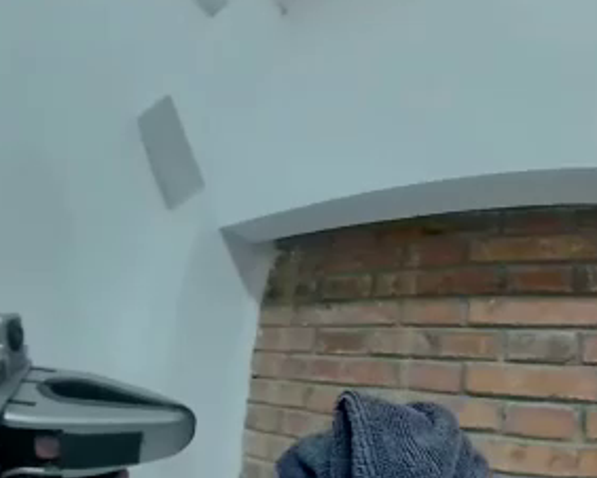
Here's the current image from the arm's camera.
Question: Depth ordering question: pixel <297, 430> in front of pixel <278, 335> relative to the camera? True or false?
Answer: true

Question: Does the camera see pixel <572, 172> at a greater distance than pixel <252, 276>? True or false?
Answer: false

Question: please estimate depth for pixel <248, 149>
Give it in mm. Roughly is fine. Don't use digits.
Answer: seven hundred ninety millimetres

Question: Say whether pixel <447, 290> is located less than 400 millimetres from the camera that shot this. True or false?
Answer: false

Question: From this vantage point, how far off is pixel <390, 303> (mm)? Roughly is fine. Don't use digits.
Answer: five hundred seventy-six millimetres

